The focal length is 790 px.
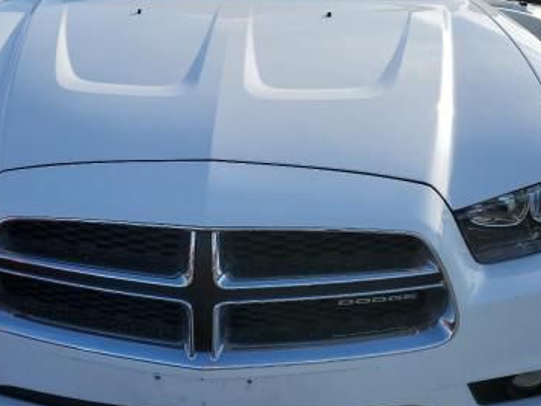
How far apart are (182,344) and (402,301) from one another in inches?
21.4

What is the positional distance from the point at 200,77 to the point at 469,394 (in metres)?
1.09

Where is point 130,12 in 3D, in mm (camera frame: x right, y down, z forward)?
(-505, -687, 2790)

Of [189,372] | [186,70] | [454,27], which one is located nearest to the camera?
[189,372]

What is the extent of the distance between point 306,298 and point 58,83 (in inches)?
36.6

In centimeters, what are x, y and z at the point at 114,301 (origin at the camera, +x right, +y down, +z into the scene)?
(-39, 24, 194)

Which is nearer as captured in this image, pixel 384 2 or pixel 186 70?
pixel 186 70

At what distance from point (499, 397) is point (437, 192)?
1.97 feet

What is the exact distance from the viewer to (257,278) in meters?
1.88

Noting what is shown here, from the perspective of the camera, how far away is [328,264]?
191 cm

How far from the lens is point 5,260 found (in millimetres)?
1908

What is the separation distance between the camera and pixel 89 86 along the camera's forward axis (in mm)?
2168

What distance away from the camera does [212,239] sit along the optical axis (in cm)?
180

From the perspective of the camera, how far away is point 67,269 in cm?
189

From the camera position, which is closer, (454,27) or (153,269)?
(153,269)

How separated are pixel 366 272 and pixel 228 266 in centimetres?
33

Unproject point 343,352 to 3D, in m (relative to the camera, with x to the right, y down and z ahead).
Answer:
(0.17, 0.35, 1.90)

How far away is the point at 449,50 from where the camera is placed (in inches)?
98.0

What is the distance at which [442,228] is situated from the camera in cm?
188

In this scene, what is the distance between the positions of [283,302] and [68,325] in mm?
535

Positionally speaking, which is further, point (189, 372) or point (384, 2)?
point (384, 2)

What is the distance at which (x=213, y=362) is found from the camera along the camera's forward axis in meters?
1.86

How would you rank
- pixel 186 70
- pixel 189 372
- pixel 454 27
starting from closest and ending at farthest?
1. pixel 189 372
2. pixel 186 70
3. pixel 454 27
